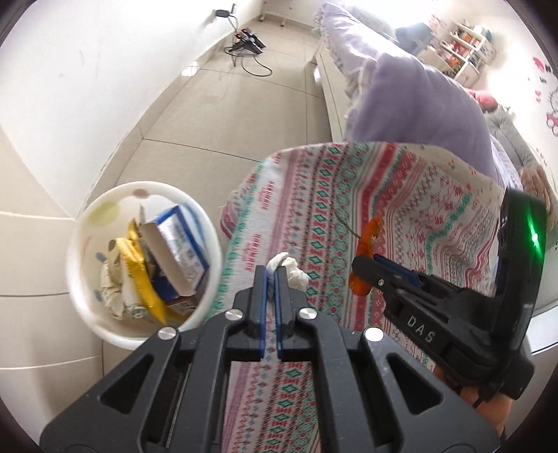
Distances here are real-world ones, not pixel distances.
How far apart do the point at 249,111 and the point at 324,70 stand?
1.844ft

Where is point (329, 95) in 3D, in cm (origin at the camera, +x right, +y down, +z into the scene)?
(26.2, -56.0, 81.6)

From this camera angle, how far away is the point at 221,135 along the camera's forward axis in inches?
26.23

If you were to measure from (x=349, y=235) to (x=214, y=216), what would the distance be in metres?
0.381

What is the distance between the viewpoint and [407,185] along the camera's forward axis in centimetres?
23.7

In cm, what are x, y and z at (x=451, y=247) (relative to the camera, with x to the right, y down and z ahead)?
(30.2, 4.6, 26.2)

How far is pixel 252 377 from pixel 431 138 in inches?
13.23

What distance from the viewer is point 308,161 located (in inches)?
10.40

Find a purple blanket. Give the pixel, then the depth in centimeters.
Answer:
(419, 105), 18.6 centimeters

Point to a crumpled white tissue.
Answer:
(289,270)

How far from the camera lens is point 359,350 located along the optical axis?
0.197ft

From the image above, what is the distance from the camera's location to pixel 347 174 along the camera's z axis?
0.861ft

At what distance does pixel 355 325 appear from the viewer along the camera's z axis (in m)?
0.199

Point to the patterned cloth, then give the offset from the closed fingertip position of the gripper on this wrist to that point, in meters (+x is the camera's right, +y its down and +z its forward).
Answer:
(401, 195), offset (0.178, -0.068, 0.120)

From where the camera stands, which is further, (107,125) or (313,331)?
(107,125)

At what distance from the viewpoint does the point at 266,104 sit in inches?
31.70

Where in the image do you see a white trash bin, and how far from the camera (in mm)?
(105, 195), 188 mm

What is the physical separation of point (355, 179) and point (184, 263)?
0.751 ft

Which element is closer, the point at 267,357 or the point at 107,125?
the point at 267,357

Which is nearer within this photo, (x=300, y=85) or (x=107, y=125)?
(x=107, y=125)

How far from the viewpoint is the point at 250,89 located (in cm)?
83.5
